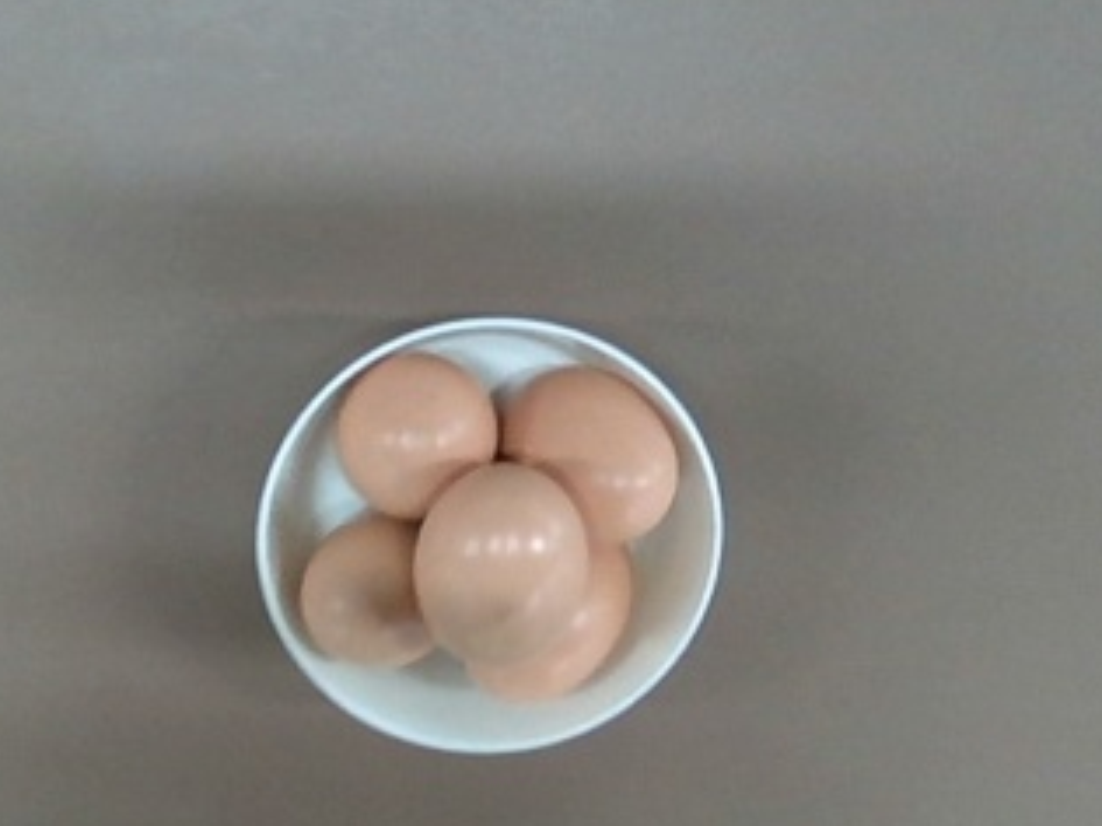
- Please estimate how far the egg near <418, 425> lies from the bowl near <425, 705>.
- About 3.3 in apart.
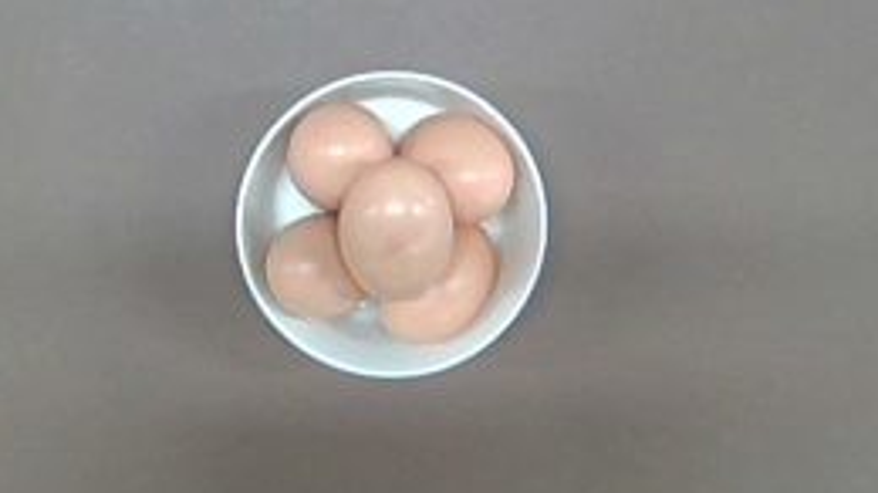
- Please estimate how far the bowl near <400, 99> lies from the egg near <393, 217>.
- About 2.6 in apart.
